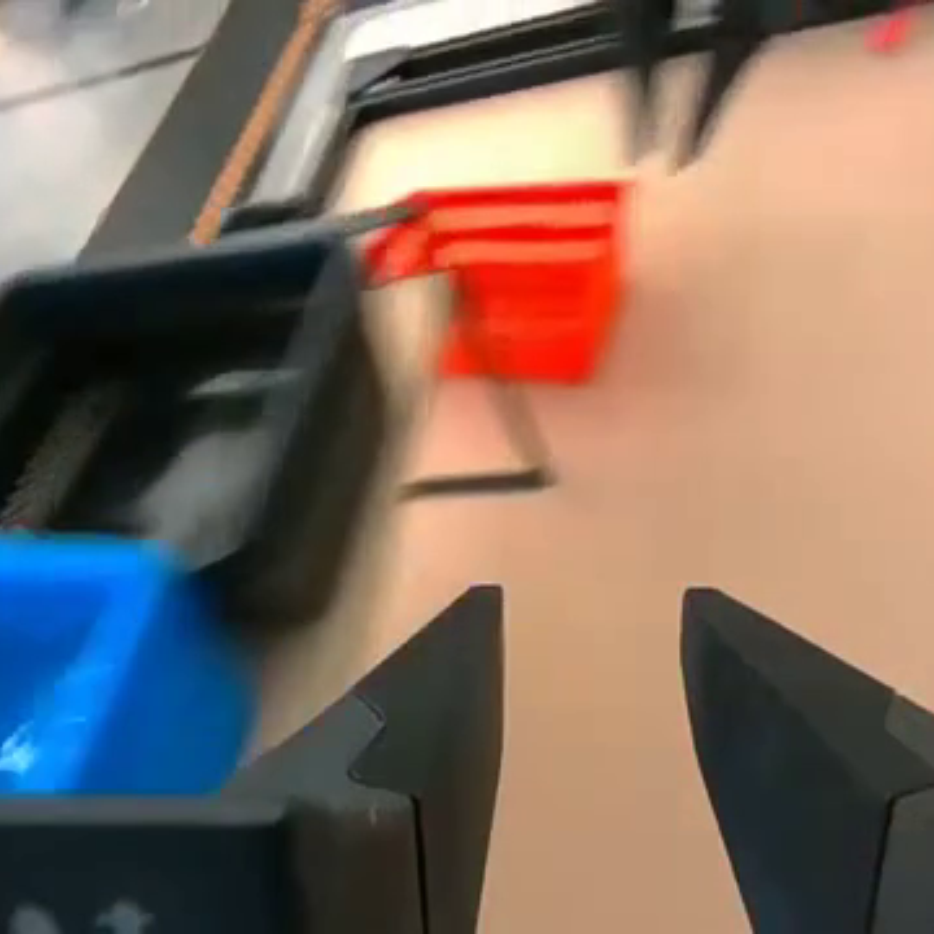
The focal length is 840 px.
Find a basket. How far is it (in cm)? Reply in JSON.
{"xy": [525, 237], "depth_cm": 48.3}
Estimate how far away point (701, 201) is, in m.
0.520
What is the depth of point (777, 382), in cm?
42.8
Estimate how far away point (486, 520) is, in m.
0.439
